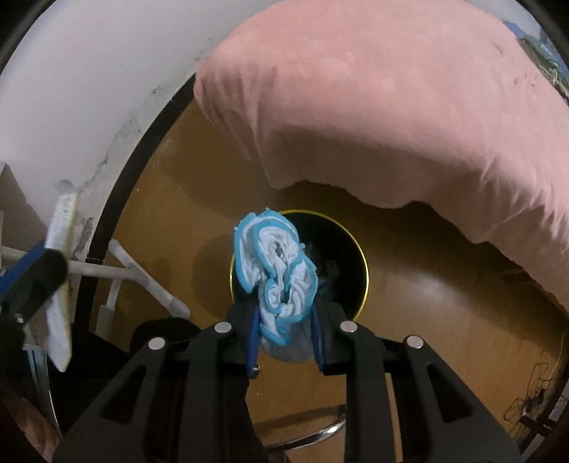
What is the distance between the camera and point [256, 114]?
Approx. 300 mm.

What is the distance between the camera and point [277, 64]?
Approx. 252 mm.

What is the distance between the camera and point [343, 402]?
Approx. 495 mm.

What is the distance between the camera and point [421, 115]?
Approx. 201 mm.

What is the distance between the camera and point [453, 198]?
Approx. 272 mm.

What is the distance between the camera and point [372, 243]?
Approx. 581 mm.

